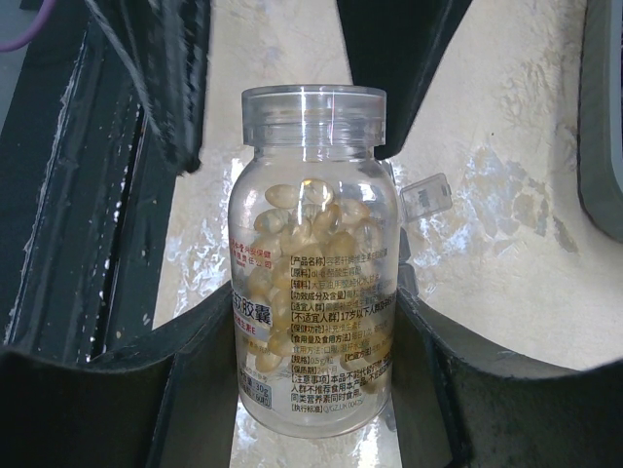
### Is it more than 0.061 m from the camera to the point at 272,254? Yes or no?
yes

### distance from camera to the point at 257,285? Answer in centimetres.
10 cm

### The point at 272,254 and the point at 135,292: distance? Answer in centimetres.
25 cm

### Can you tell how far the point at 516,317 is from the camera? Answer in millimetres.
298 mm

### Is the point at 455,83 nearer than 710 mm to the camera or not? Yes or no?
yes

